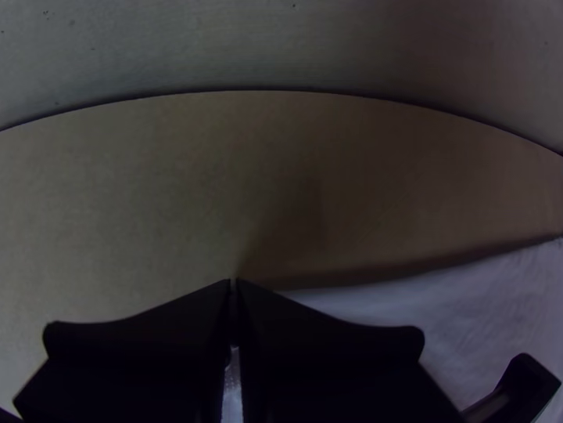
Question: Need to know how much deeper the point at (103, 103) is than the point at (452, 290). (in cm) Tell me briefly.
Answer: 2.4 cm behind.

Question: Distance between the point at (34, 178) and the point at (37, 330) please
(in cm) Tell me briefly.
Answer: Somewhere around 10.9 cm.

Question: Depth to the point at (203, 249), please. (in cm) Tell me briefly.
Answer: Looks like 13.5 cm.

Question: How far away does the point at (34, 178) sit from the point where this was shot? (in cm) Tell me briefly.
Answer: Around 13.1 cm.

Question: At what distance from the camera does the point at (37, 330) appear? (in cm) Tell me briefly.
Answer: It's 10.5 cm away.

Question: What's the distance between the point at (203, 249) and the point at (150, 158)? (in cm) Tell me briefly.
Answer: roughly 6.4 cm

